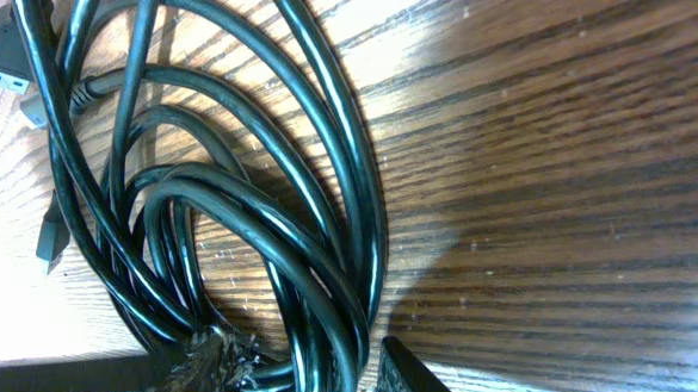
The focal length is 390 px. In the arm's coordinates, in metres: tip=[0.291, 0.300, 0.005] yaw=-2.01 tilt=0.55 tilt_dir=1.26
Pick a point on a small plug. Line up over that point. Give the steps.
Small plug: at (55, 232)
Spot straight below the gripper: (318, 346)
Offset right in the image ≈ -0.139 m
Offset up in the image ≈ -0.013 m (measured parallel to the ground, though from here the point appears above the landing spot)
Image right, in the arm's axes = (cos(yaw), sin(yaw)) = (cos(-2.01), sin(-2.01)) = (-0.425, -0.905)
Image up, in the arm's axes = (-sin(yaw), cos(yaw)) = (0.905, -0.425)
Move = offset right × image right + offset up × image up = -0.139 × (-0.425, -0.905) + (-0.013) × (0.905, -0.425) = (0.047, 0.131) m
New position = tip + move = (0.291, 0.300) + (0.047, 0.131) = (0.338, 0.431) m
Distance to move = √(0.047² + 0.131²) = 0.139 m
Lined up before the move (within 0.02 m)? 0.139 ≥ 0.02, so no
